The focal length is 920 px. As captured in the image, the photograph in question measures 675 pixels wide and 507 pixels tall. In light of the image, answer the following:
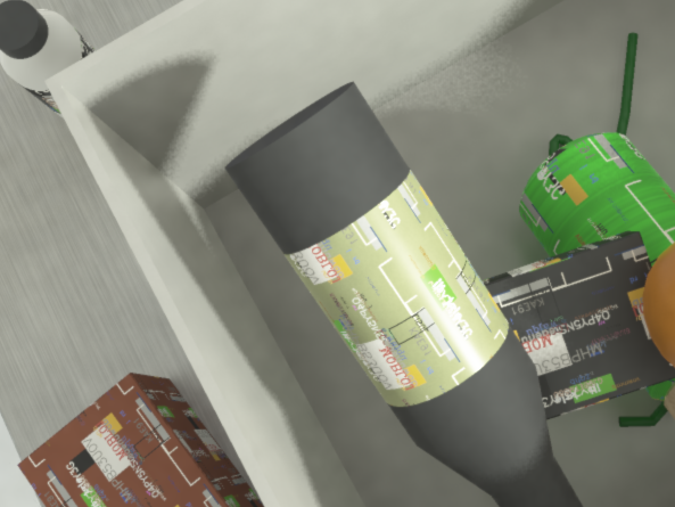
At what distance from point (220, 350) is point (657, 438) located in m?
0.28

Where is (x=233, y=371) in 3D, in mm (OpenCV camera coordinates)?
(-43, 49, 381)

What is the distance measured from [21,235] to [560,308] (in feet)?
1.17

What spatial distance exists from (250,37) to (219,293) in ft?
0.41

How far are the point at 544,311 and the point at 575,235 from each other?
0.08 m

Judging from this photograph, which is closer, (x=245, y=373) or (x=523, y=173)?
(x=245, y=373)

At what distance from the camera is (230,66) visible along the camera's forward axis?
1.397 feet

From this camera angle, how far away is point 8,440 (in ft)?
4.80

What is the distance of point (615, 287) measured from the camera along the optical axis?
15.94 inches

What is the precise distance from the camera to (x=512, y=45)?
1.880ft

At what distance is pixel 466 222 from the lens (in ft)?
1.82

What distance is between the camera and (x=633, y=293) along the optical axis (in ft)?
1.33

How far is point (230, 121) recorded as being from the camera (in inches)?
18.91

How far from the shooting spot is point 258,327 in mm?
522

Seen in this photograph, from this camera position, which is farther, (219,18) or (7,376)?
(7,376)

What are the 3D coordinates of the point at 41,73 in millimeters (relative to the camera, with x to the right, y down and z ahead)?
(-170, -103, 529)

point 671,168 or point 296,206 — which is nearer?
point 296,206

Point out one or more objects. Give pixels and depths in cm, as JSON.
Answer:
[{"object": "bottle", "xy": [34, 46], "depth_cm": 51.2}, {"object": "box", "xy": [584, 322], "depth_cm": 40.7}]
